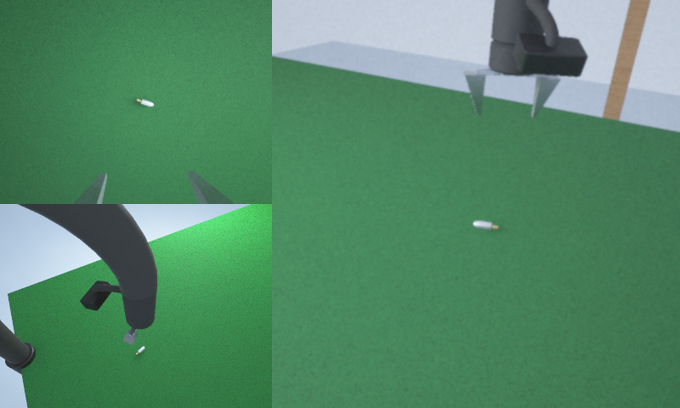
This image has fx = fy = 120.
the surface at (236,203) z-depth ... 399 millimetres.
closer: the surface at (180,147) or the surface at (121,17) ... The surface at (121,17).
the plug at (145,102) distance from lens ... 271 millimetres.
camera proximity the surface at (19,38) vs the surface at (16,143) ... The surface at (19,38).
